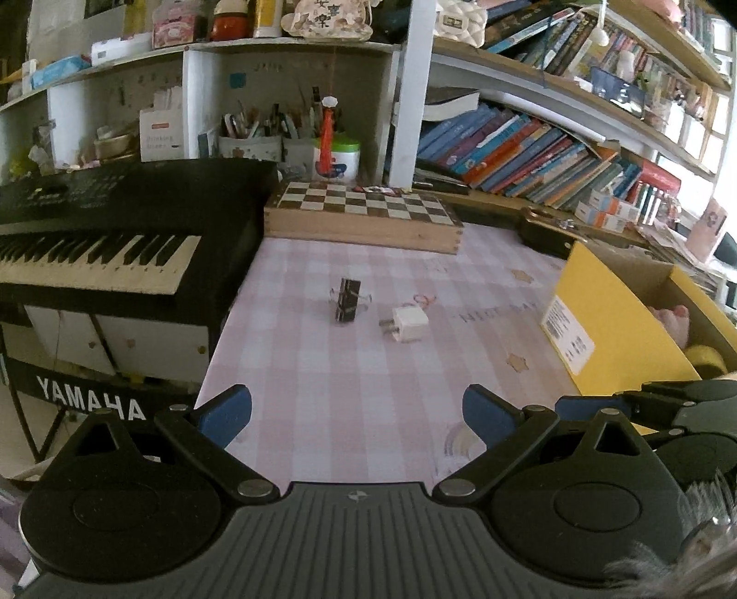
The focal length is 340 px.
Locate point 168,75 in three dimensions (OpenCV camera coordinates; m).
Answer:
(-0.485, -0.599, 0.645)

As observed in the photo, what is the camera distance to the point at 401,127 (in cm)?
51.7

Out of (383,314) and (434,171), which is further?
(434,171)

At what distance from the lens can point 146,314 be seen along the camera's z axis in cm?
34.6

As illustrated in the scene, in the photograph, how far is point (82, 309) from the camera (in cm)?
34.1

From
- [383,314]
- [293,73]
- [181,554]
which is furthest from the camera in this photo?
[293,73]

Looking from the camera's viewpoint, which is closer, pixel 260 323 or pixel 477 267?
pixel 260 323

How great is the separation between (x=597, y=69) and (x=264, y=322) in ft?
2.60

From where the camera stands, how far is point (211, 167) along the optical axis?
0.54 meters

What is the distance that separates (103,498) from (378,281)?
0.39 metres

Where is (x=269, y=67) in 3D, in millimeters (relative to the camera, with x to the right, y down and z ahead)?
(-210, -580, 670)

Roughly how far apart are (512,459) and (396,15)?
651 mm

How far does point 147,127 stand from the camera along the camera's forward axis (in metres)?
0.57

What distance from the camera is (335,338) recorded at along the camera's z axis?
1.082ft

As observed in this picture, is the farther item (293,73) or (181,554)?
(293,73)

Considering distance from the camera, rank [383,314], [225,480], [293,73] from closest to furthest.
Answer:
[225,480] < [383,314] < [293,73]

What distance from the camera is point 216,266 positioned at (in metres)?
0.38

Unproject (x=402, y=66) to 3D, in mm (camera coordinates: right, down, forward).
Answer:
(76, -390, 457)

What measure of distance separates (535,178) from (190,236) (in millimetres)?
686

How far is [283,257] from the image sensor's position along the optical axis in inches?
17.32

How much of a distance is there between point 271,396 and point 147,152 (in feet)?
2.15

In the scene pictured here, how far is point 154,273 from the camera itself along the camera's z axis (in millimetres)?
360

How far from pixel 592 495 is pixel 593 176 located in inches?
33.62
